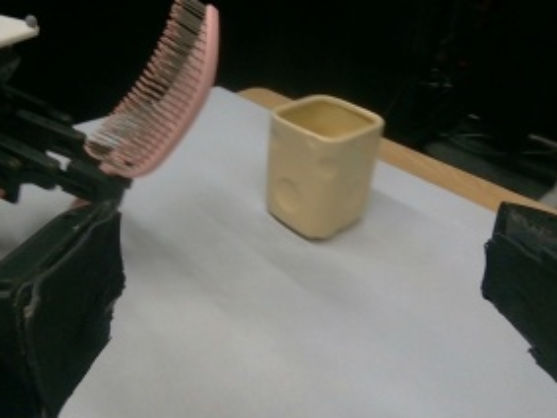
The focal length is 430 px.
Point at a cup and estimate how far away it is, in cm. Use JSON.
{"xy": [325, 198], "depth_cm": 36.9}
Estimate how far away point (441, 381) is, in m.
0.288
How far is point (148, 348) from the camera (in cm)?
30.3
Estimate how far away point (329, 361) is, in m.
0.298
